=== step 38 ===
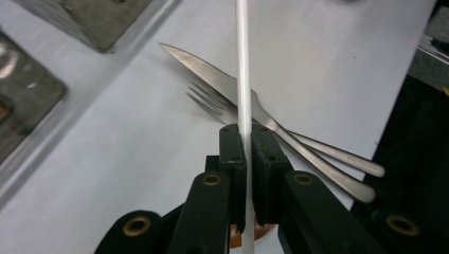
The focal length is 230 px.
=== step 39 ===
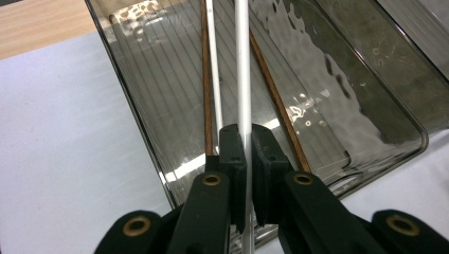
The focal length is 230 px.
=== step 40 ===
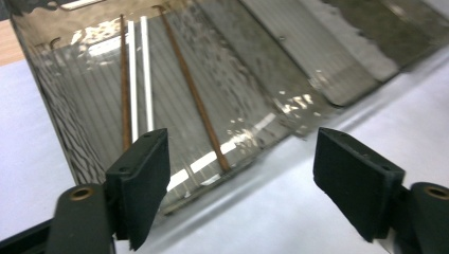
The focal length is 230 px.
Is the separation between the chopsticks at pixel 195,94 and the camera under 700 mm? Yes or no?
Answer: Yes.
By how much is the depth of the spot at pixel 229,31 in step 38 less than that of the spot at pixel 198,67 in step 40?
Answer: 45 mm.
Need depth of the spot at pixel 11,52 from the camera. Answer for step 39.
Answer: 244 mm.
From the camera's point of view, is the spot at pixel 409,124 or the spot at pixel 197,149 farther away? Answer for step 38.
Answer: The spot at pixel 409,124.
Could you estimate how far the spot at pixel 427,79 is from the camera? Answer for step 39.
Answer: 161 mm.
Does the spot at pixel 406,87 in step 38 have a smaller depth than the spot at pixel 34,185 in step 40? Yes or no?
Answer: No.
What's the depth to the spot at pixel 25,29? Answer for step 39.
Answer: 257 mm.
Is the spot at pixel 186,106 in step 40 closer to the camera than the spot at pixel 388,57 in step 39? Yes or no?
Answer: No.
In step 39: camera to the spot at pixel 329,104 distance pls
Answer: 210 mm.
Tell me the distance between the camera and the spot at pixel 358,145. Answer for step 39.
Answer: 203 mm.
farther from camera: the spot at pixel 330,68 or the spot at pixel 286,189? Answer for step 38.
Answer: The spot at pixel 330,68.
